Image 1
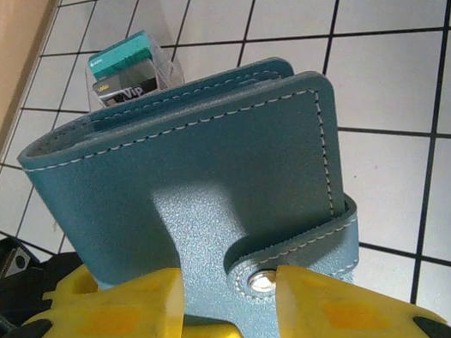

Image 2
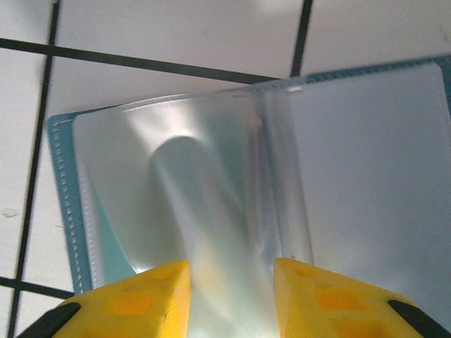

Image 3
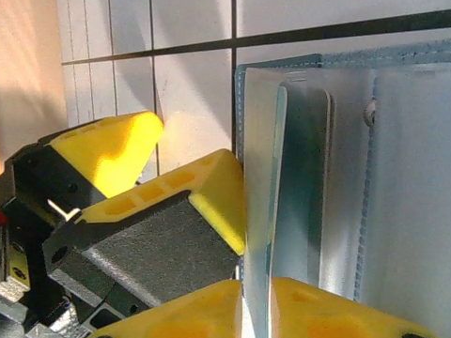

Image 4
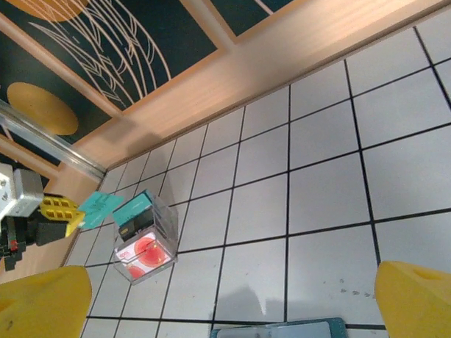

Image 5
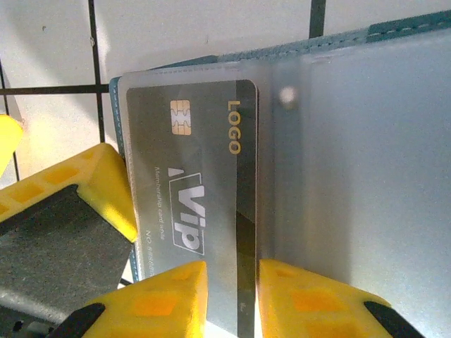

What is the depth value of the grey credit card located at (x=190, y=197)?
~95 mm
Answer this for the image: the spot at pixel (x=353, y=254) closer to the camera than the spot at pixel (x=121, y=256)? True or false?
true
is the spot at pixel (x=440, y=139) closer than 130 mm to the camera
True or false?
true
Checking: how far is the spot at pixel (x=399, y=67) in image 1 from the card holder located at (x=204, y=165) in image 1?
~294 mm
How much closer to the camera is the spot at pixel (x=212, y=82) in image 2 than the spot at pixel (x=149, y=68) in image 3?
140 mm
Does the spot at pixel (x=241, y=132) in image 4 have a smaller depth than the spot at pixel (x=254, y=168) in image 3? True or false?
false
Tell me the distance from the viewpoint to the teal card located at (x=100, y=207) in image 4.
~430 mm
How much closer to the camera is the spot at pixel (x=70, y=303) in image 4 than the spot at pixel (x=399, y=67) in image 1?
223 mm
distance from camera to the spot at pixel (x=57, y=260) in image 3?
~119 mm
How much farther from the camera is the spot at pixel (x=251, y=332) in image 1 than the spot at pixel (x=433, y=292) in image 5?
42 mm
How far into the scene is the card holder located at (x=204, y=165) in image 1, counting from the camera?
~78 mm
